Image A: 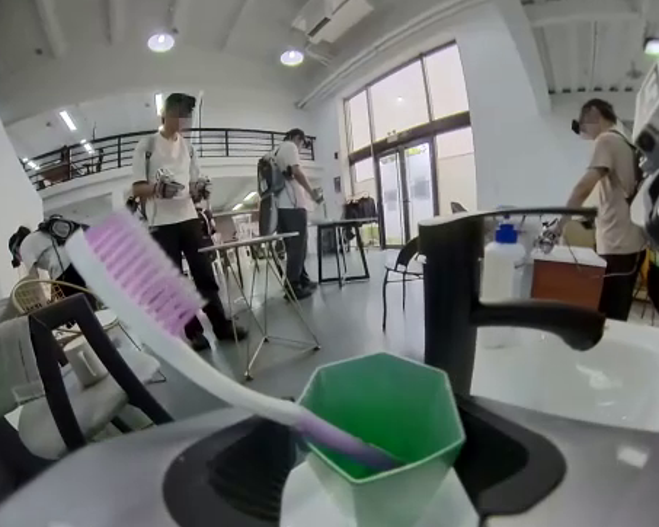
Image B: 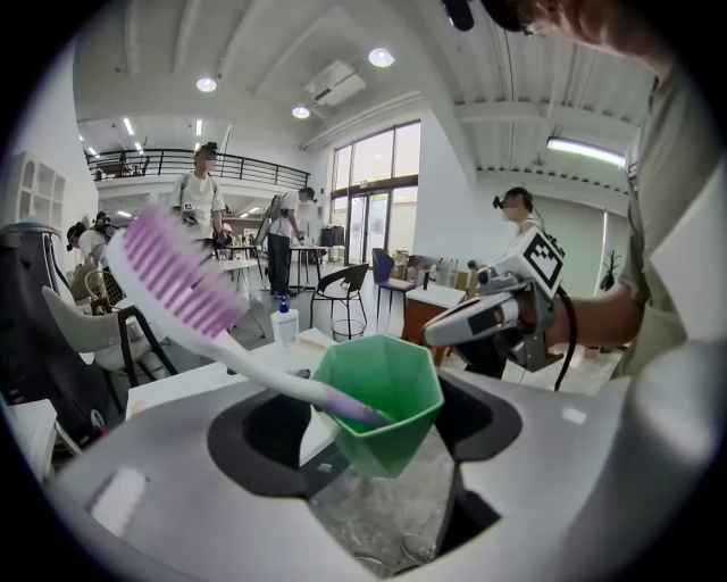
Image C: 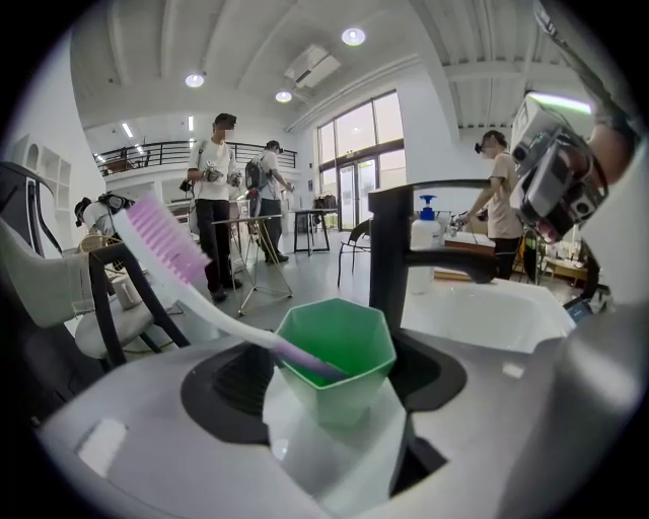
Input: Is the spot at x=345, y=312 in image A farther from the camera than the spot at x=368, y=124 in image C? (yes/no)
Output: No
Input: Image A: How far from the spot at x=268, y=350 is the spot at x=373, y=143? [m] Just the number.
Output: 5.29
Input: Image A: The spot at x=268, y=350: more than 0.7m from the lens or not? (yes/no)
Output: Yes
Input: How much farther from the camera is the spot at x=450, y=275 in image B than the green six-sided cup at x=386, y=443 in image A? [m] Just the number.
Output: 3.12
